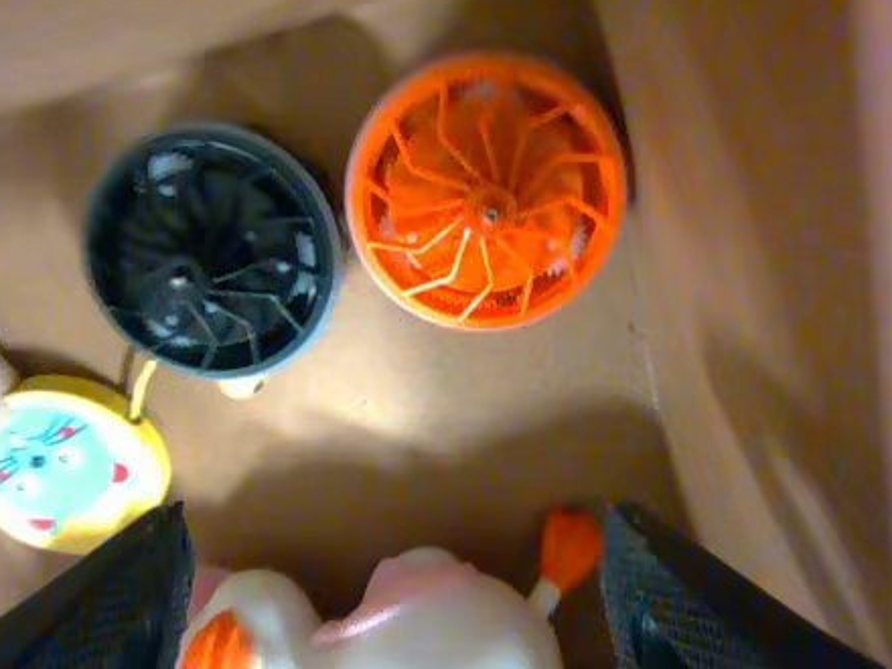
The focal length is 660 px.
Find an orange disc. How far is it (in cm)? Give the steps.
Location: (487, 161)
Edges: (347, 191), (625, 191)
Size in the image = 625 − 347 = 278 px
Actual size ≈ 5.5 cm
Distance from the camera = focal length × actual size ÷ size in the image = 660 × 5.5 ÷ 278 = 13.1 cm
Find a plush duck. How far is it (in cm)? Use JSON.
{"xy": [442, 617], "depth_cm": 15.3}
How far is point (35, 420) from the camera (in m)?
0.173
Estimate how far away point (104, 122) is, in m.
0.151
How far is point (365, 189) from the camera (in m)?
0.129
